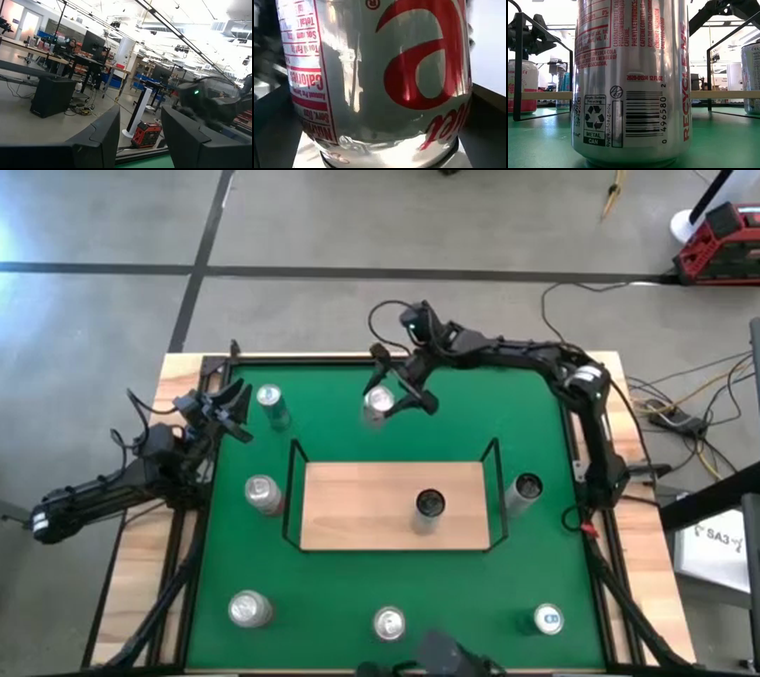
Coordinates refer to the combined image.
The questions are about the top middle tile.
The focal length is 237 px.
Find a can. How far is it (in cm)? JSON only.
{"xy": [372, 42], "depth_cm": 6.5}
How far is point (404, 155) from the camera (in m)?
0.073
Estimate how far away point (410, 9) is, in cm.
6.4
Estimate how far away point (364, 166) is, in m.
0.074
